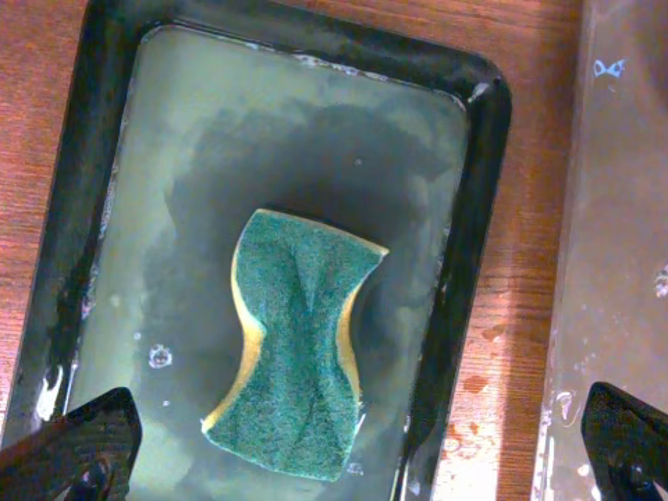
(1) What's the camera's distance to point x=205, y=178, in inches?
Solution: Estimated at 9.2 inches.
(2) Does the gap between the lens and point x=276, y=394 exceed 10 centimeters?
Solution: yes
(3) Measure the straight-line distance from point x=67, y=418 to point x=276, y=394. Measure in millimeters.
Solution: Approximately 134 millimeters.
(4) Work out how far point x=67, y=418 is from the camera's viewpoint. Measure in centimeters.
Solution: The depth is 8.1 centimeters.
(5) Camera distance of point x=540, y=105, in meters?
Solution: Maybe 0.246 meters.
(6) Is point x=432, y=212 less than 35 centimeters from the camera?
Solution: yes
